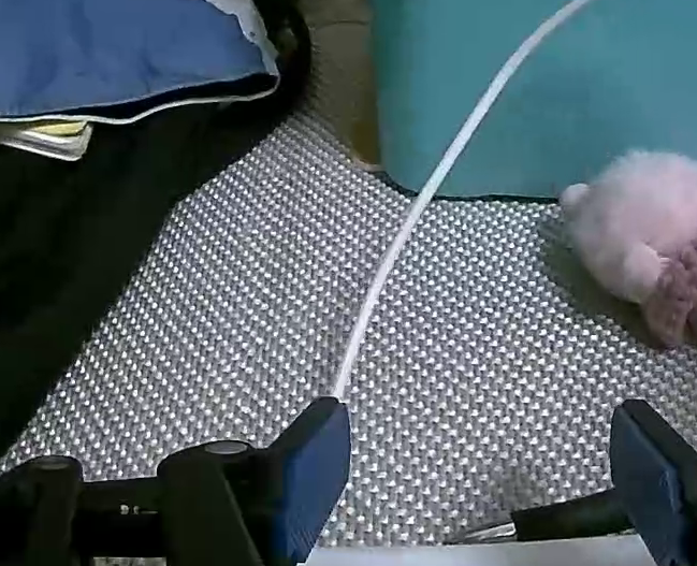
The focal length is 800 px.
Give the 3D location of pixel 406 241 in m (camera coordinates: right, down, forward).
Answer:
(0.020, -0.014, 0.275)

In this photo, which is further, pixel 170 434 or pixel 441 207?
pixel 441 207

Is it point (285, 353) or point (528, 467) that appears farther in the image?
point (285, 353)

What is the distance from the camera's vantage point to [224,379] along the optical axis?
236 millimetres

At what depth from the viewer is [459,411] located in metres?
0.225

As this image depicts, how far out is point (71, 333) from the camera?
0.782 ft

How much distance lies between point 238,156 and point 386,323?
4.12 inches

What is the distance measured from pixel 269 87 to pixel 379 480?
6.44 inches

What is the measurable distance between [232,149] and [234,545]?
245 mm

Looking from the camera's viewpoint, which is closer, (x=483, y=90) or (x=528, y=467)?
(x=528, y=467)

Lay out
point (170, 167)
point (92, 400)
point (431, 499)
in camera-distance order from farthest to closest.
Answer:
point (170, 167) → point (92, 400) → point (431, 499)

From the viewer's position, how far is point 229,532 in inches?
3.30

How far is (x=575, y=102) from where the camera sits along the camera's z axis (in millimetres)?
248

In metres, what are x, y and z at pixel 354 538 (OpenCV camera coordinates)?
(0.000, 0.065, 0.198)

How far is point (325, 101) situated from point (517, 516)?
0.687 feet

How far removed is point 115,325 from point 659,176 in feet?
0.576

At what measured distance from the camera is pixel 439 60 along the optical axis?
0.796 feet

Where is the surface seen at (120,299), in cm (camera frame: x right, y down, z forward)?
(-7.6, 0.6, 26.1)

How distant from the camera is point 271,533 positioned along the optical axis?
0.338 ft

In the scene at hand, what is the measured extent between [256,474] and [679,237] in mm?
156

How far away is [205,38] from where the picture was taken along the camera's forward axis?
295 mm

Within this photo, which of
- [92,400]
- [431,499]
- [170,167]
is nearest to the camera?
[431,499]

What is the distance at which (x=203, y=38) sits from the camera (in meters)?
0.294
